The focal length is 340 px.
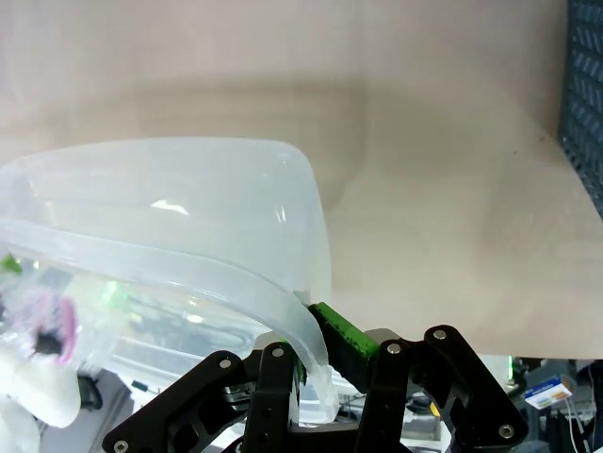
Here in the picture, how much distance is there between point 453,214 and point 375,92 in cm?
12.2

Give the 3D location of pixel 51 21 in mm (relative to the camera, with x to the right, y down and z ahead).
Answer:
(-251, -212, 225)

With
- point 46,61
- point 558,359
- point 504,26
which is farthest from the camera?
point 558,359

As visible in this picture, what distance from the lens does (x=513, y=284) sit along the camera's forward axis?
11.76 inches

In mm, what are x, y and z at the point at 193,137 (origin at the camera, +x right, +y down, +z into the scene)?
(-90, -80, 269)

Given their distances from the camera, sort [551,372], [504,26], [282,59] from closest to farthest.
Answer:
[504,26] → [282,59] → [551,372]

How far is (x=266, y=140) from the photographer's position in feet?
0.868

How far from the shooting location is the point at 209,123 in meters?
0.269

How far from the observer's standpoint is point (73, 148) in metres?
0.314

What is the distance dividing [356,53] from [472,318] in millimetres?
298

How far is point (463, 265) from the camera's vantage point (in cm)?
29.9

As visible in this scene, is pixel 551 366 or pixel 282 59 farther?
pixel 551 366

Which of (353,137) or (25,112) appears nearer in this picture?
(353,137)

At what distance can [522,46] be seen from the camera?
6.69 inches

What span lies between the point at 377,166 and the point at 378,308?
172mm

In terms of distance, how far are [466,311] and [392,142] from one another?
0.213 meters

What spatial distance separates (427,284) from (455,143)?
5.98 inches

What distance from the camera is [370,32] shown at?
0.196 meters

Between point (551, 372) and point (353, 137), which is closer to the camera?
point (353, 137)

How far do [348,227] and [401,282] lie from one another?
84 millimetres

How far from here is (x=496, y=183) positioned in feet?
0.788

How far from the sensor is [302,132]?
25.6 cm

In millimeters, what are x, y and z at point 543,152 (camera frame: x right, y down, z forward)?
(185, -62, 212)
